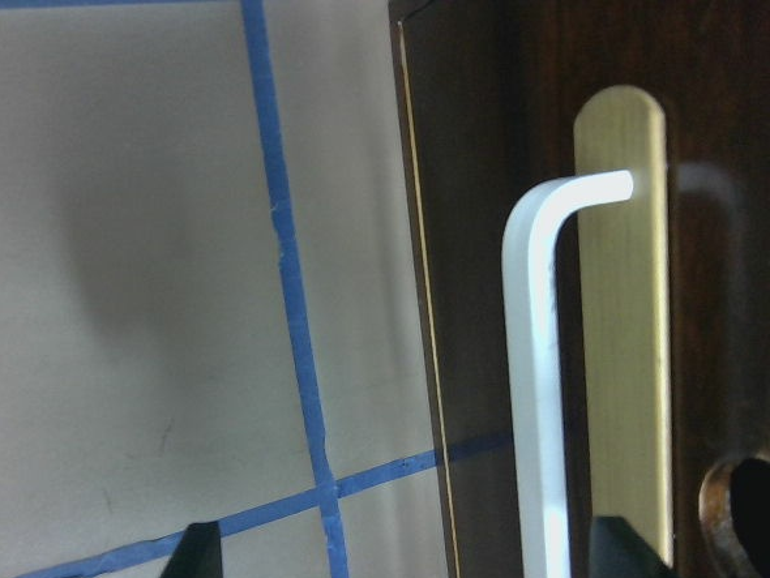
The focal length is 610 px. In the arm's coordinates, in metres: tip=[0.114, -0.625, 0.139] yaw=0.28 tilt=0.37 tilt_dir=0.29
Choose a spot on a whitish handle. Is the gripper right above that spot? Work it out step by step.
Whitish handle: at (539, 214)
Going straight down, the gripper lands at: (274, 403)
Error right in the image ≈ 0.033 m
Error up in the image ≈ 0.083 m
Image right, in the arm's axes = (cos(yaw), sin(yaw)) = (cos(0.28), sin(0.28)) = (0.961, 0.276)
Image up, in the arm's axes = (-sin(yaw), cos(yaw)) = (-0.276, 0.961)
Move = error right × image right + error up × image up = 0.033 × (0.961, 0.276) + 0.083 × (-0.276, 0.961) = (0.009, 0.089) m
Target = tip + move = (0.114, -0.625) + (0.009, 0.089) = (0.123, -0.536) m
Length of the move = √(0.009² + 0.089²) = 0.089 m
Lined up (within 0.02 m)? 0.089 ≥ 0.02, so no
